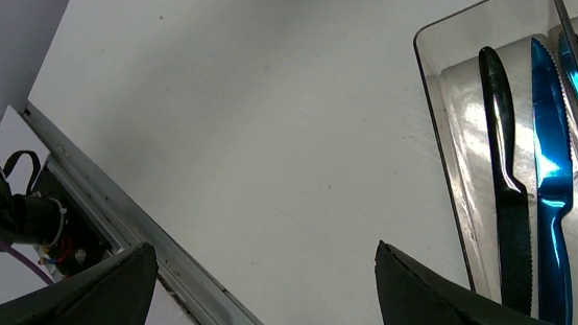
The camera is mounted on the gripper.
The tray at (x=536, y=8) is positioned to the gripper's right.
Distance from the claw tips to the blue knife at (x=550, y=123) is estimated at 222 mm.
Depth-wise, along the approach, the tray lies in front of the fingers by 203 mm.
Compared with the fingertips, the black knife at (x=510, y=194) sits off to the side by 156 mm right.
